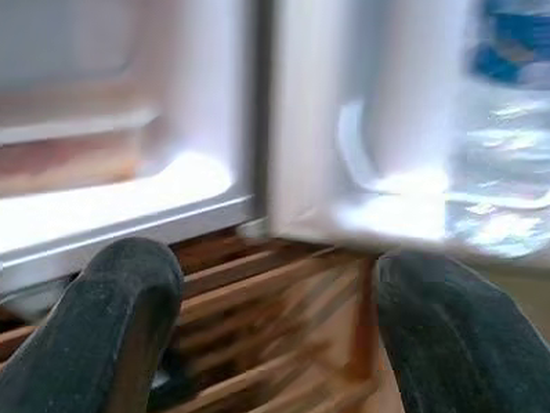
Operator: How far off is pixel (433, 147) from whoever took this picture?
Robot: 0.323 m
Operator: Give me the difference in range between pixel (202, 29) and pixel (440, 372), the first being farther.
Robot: 0.328 m
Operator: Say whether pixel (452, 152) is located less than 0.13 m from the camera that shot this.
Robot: No
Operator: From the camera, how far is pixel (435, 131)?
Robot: 0.322 m
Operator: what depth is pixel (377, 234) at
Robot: 0.321 m
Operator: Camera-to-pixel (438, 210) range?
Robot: 0.308 m
